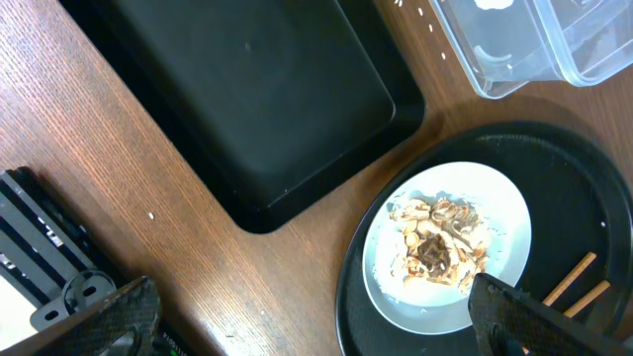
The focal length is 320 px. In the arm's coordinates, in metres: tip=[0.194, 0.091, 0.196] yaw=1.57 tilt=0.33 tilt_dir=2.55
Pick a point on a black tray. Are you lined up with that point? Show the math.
Black tray: at (566, 177)
Where the gripper would land: (274, 173)
Offset right in the picture ≈ 0.323 m
Offset up in the picture ≈ -0.012 m
Picture right, in the arm's axes = (cos(yaw), sin(yaw)) = (cos(1.57), sin(1.57)) = (0.001, 1.000)
Picture up, in the arm's axes = (-sin(yaw), cos(yaw)) = (-1.000, 0.001)
Move = offset right · picture right + offset up · picture up = 0.323 · (0.001, 1.000) + (-0.012) · (-1.000, 0.001) = (0.012, 0.323) m
Goal = tip + move = (0.194, 0.091) + (0.012, 0.323) = (0.206, 0.414) m
Length of the move = √(0.012² + 0.323²) = 0.323 m
Lined up (within 0.02 m)? 0.323 ≥ 0.02, so no
